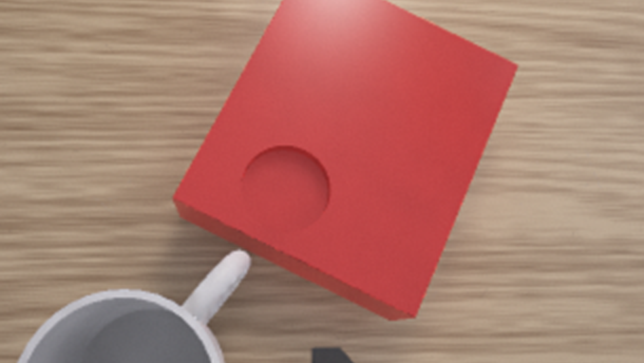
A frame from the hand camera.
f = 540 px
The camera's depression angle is 71 degrees.
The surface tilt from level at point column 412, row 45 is 0 degrees.
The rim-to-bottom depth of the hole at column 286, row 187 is 0.7cm.
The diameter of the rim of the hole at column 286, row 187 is 4.4cm.
